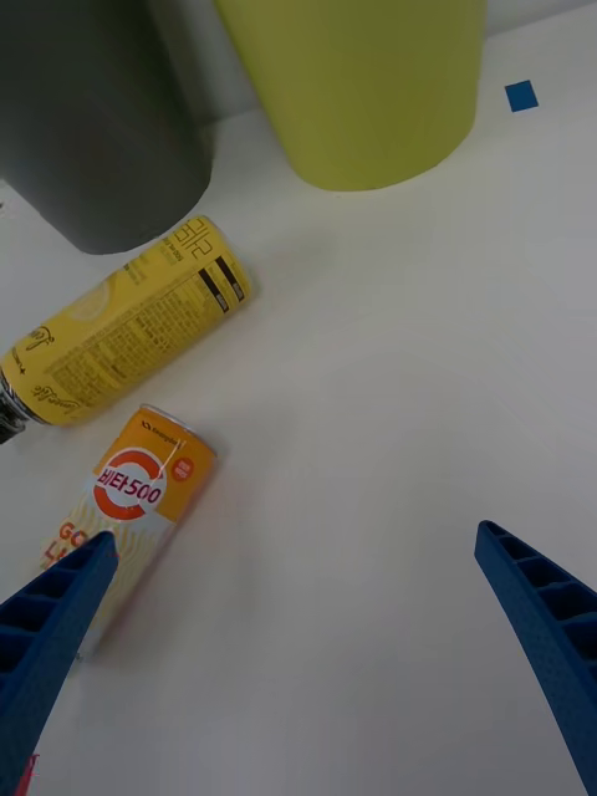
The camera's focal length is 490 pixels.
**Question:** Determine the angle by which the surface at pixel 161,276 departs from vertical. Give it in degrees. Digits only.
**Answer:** 60

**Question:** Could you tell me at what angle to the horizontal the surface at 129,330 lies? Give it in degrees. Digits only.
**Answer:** 60

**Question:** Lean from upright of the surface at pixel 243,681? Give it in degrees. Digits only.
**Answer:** 90

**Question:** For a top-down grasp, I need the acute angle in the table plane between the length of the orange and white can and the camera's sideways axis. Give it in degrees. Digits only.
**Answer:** 59

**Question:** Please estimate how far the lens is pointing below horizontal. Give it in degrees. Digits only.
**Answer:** 55

